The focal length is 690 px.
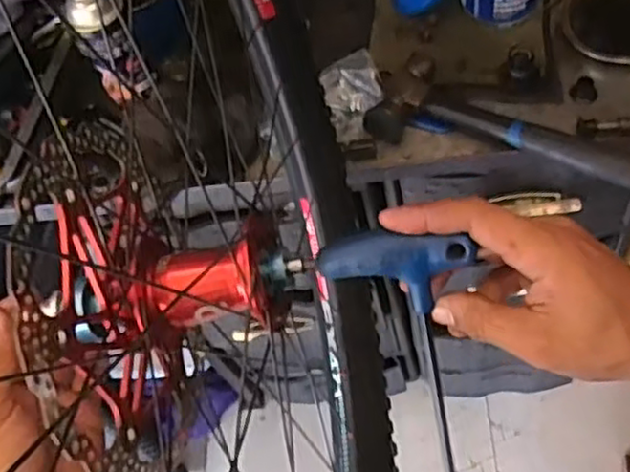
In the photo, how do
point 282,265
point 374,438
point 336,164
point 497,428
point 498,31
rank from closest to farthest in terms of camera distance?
point 282,265 < point 374,438 < point 336,164 < point 498,31 < point 497,428

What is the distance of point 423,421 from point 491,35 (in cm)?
87.5

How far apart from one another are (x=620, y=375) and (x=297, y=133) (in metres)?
0.41

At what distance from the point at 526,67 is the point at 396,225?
1.631ft

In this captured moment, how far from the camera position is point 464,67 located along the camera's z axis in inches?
31.67

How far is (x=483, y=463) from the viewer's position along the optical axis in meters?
1.41

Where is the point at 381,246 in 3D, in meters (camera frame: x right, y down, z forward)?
(0.037, 0.006, 0.366)

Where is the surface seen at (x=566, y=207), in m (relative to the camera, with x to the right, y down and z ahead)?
(0.311, -0.035, 0.813)

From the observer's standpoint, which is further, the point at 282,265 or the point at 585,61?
the point at 585,61

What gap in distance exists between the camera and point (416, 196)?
839mm

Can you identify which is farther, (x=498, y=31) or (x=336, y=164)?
(x=498, y=31)

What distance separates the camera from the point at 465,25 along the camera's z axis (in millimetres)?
830

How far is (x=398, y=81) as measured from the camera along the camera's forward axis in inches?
31.17

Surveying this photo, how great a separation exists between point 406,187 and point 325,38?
0.22 metres

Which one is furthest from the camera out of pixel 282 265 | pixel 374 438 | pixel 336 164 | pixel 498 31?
pixel 498 31

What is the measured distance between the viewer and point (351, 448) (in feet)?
2.06

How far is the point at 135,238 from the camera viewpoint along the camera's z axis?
1.273ft

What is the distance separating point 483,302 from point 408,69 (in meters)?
0.48

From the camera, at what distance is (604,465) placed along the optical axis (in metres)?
1.34

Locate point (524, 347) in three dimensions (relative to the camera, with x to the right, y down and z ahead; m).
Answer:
(0.108, 0.057, 0.343)

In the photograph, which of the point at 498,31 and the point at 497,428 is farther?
the point at 497,428

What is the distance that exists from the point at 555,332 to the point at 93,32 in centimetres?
59.8

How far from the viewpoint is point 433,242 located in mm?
356
